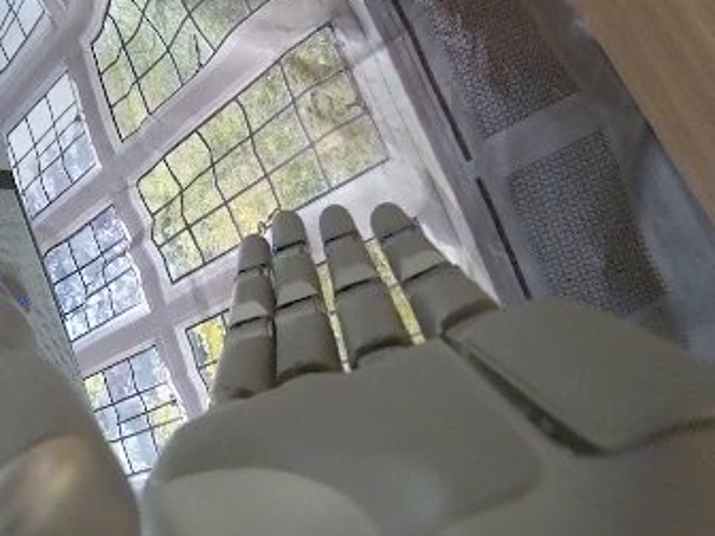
What's the depth of point (196, 286) in this frame? Roughly is fine. Tell me briefly.
Roughly 0.63 m.

What's the depth of point (209, 258) in this frame? Roughly is fine. Tell me briefly.
Roughly 0.62 m.

What's the depth of point (524, 86) in this frame? Roughly is fine. Tell me briefly.
Roughly 0.53 m.

